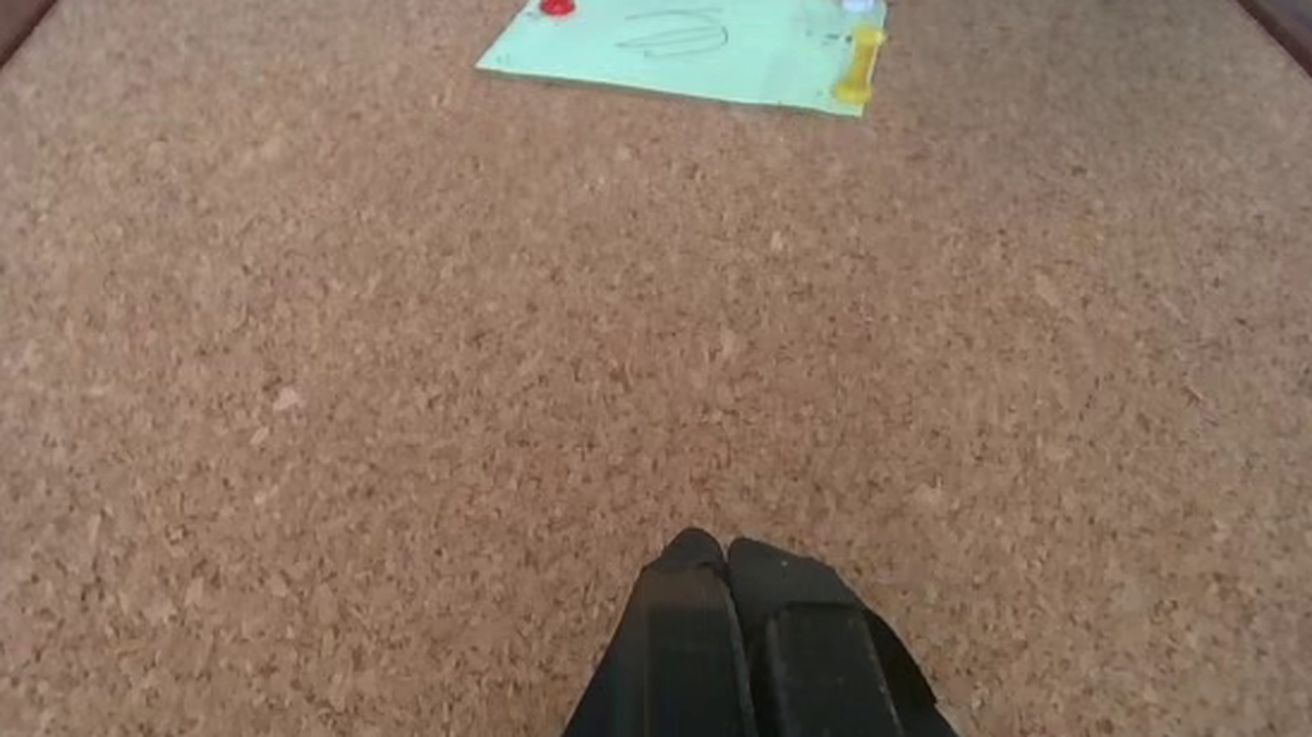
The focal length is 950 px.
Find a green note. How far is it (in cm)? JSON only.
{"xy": [652, 32], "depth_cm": 19.2}
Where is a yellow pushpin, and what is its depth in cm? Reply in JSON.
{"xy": [853, 89], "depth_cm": 17.6}
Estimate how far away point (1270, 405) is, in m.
0.123
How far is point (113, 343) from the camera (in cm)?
13.5
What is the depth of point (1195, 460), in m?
0.117
